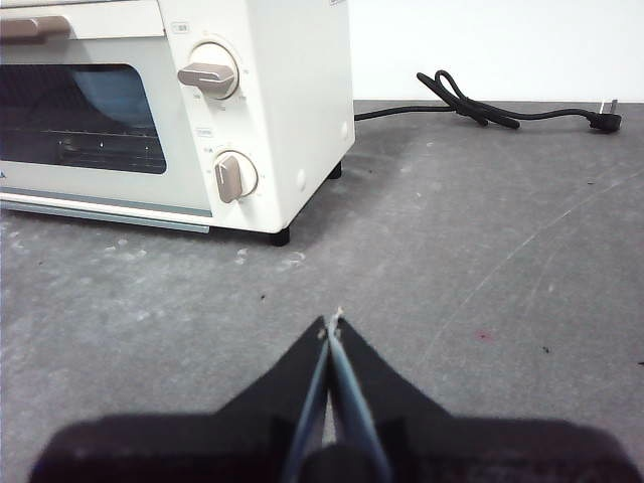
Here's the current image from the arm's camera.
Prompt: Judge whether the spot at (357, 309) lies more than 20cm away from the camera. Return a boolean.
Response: true

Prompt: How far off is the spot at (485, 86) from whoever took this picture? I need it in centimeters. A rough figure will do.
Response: 71

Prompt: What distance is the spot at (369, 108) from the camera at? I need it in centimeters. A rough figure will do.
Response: 73

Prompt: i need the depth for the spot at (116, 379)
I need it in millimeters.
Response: 284

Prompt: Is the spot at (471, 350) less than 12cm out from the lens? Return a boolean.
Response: false

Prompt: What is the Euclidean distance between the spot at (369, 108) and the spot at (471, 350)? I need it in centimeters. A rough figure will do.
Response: 53

